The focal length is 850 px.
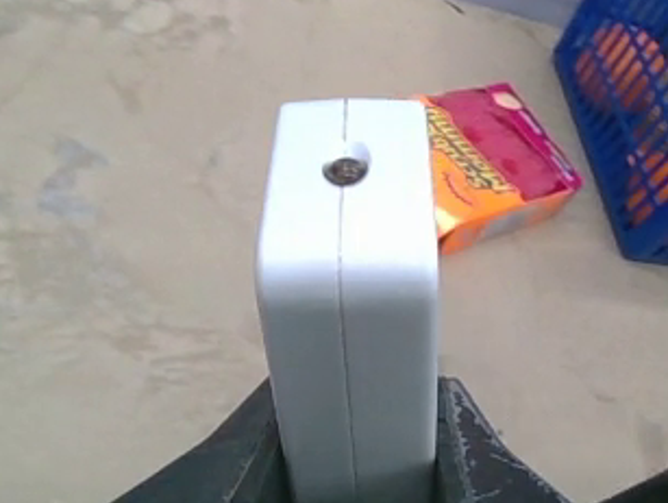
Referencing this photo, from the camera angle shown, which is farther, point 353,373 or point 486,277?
point 486,277

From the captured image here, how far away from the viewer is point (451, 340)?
53.6 centimetres

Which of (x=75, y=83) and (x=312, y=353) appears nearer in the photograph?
(x=312, y=353)

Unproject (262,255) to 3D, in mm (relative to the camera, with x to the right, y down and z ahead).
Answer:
(-7, 0, 88)

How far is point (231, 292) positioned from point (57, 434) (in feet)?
0.41

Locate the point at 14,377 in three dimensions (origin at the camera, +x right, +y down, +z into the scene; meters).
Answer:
(-0.152, 0.060, 0.421)

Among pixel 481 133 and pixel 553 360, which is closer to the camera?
pixel 553 360

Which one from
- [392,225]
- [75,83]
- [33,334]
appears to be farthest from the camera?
[75,83]

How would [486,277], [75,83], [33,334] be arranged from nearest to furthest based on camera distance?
[33,334] → [75,83] → [486,277]

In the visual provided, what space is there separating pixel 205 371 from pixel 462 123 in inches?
10.22

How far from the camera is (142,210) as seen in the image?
50.3 centimetres

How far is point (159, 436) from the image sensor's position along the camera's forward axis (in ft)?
1.42

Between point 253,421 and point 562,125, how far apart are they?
64.5cm

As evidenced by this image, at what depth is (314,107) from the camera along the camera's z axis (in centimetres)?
10.5

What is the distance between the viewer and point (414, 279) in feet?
0.28

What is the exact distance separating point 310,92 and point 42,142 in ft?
0.63

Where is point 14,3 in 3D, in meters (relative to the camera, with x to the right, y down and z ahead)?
(-0.200, -0.156, 0.552)

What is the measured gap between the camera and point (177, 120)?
1.805 feet

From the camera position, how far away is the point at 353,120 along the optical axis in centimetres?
10.3

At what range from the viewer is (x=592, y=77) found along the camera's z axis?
2.307 feet

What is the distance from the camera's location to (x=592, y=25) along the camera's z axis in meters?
0.71

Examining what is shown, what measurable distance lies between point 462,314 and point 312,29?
255mm
